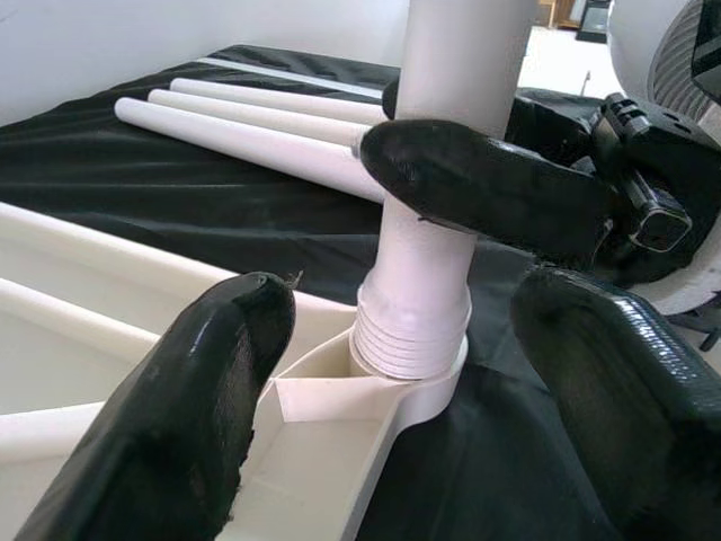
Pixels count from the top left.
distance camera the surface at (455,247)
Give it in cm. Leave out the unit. 17.5
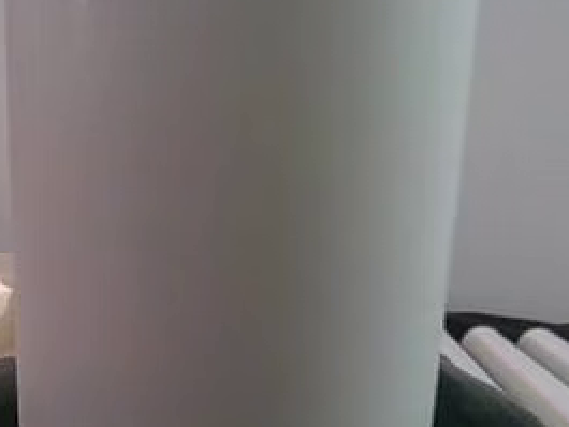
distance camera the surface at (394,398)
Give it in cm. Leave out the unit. 6.3
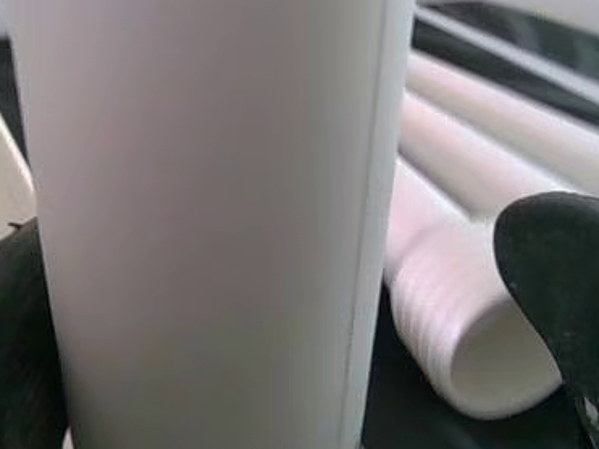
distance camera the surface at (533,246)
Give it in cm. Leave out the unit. 8.9
